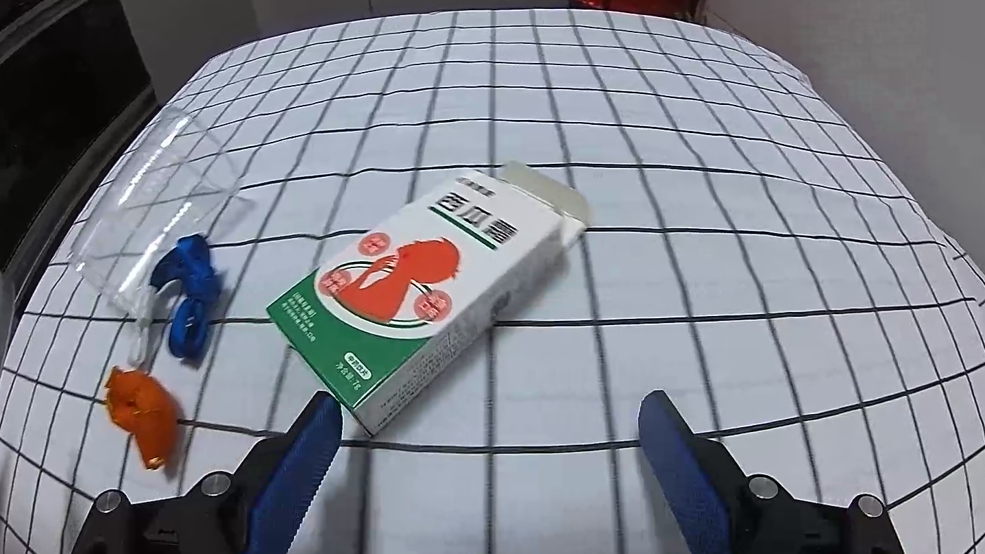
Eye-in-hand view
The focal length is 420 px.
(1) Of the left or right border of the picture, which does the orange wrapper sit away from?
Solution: Right.
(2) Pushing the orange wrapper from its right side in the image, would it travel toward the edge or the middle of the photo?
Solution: The edge.
